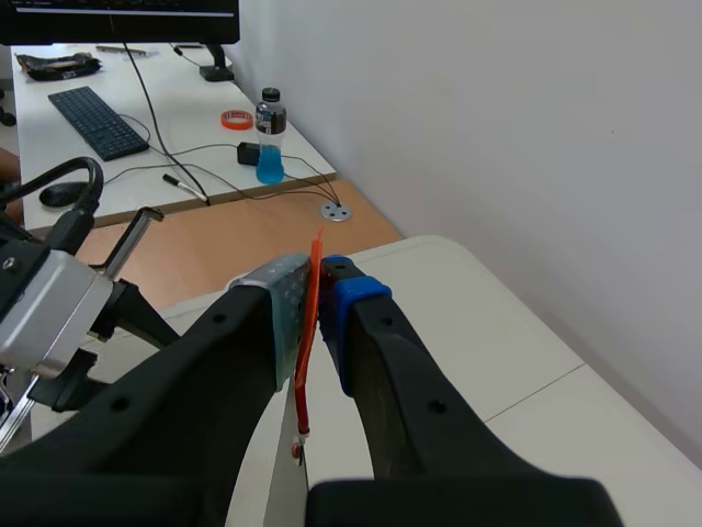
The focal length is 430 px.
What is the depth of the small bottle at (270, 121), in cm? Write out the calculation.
True size ≈ 22.4 cm
Edge pixels: (270, 88), (270, 183)
Size in the image = 183 − 88 = 95 px
Depth = focal length × true size ÷ size in the image = 430 × 22.4 ÷ 95 = 101.4 cm
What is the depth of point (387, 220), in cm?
102.0
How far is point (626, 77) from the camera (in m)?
0.51
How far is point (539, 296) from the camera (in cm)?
70.4
